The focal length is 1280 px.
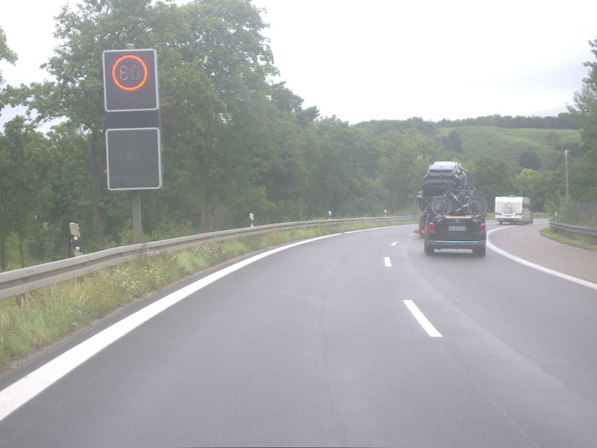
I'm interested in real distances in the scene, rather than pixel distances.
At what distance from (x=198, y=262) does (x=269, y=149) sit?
49.3m

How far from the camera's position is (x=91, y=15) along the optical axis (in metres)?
38.7

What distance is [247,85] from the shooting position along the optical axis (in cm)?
6321

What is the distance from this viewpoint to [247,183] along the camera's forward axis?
66080 mm

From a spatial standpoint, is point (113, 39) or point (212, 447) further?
point (113, 39)

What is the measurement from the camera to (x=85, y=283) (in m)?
18.7

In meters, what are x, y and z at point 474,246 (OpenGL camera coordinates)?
(5.37, -0.68, -39.16)

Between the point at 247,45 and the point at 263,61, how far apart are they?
2.22 meters

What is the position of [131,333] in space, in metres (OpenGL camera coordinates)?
(-1.99, -1.29, -15.20)

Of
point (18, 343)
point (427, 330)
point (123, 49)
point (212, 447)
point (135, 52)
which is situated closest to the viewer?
point (212, 447)

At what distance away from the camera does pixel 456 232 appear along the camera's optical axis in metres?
39.2

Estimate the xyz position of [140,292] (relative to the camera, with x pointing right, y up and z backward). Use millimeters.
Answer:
(-2424, -1035, -19572)

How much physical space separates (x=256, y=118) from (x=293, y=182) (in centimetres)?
1468

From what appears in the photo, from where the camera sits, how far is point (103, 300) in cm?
1684

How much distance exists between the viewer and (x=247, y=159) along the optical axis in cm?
6756

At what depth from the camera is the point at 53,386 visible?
10665 mm

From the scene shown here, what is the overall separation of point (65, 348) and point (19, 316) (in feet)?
3.88

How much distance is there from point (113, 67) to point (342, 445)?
1013 inches

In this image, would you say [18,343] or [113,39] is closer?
[18,343]

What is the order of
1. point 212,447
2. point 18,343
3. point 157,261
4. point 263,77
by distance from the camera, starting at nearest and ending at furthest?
point 212,447 < point 18,343 < point 157,261 < point 263,77

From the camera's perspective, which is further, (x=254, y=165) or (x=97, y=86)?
(x=254, y=165)

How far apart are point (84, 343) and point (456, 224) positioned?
26.2 m

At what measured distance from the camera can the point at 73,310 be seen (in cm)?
1547
